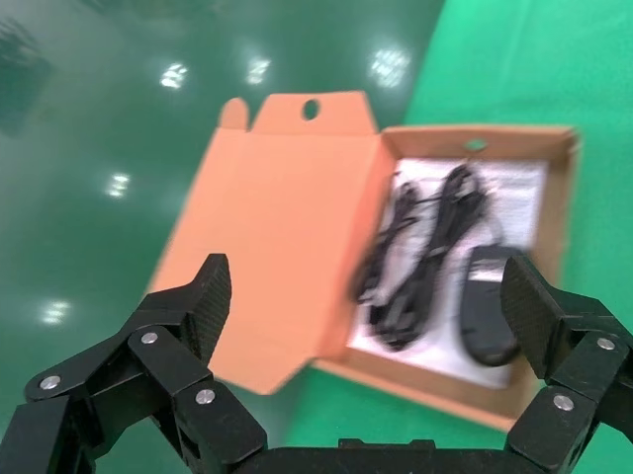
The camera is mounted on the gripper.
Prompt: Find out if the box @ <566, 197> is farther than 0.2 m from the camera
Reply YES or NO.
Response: YES.

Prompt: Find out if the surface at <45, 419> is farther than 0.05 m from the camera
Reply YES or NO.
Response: YES.

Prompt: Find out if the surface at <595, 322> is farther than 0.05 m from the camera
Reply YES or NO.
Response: YES.

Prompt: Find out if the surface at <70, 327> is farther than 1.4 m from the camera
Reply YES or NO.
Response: NO.

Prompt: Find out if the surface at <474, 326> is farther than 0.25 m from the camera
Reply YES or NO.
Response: YES.

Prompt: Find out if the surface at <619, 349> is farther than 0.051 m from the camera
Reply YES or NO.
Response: YES.

